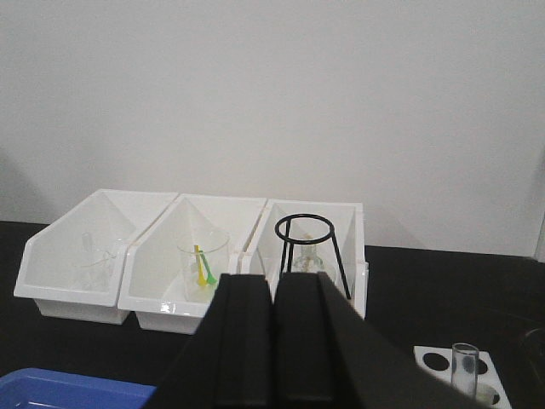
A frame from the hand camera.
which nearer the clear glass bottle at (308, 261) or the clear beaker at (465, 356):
the clear beaker
